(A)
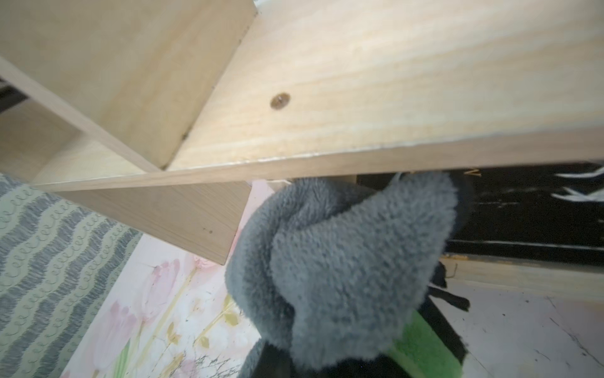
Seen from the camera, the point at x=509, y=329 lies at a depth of 20 centimetres.
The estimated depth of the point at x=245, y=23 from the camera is 15 centimetres.
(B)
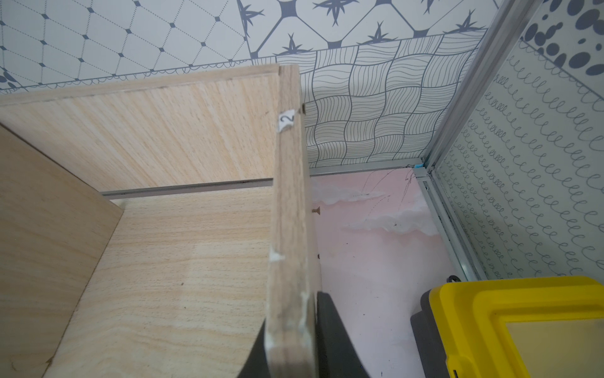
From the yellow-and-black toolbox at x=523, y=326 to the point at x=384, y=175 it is 36 centimetres.
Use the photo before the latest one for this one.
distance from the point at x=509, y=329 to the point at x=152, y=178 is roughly 32 centimetres
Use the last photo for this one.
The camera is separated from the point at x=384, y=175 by 52 centimetres.
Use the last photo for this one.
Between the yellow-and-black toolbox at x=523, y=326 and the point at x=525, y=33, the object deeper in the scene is the point at x=525, y=33.
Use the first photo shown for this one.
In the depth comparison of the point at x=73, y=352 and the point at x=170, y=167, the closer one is the point at x=170, y=167.
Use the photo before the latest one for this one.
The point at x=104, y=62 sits 8 centimetres from the camera.
